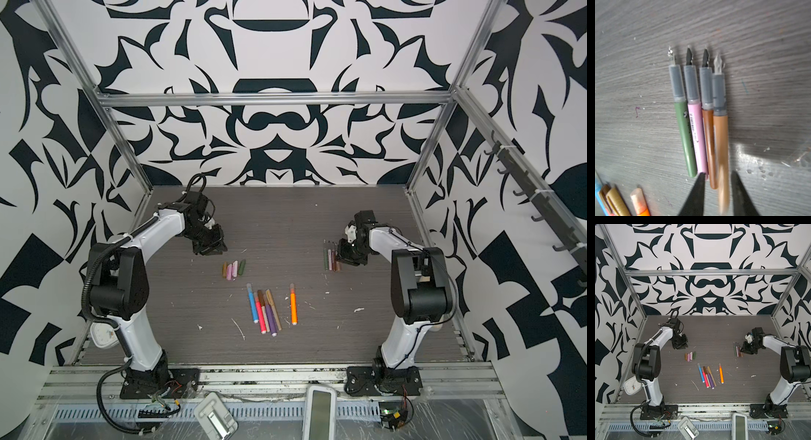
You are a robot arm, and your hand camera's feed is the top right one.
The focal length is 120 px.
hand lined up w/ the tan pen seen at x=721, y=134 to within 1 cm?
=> Nope.
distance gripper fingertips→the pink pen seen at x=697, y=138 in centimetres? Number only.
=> 3.7
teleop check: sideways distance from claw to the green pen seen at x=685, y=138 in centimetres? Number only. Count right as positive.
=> -3.3
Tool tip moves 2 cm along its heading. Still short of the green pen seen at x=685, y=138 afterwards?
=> Yep.
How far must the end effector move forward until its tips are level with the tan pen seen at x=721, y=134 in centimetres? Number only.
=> 2.0
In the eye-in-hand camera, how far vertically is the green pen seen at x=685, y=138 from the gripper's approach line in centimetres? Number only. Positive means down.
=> -0.9
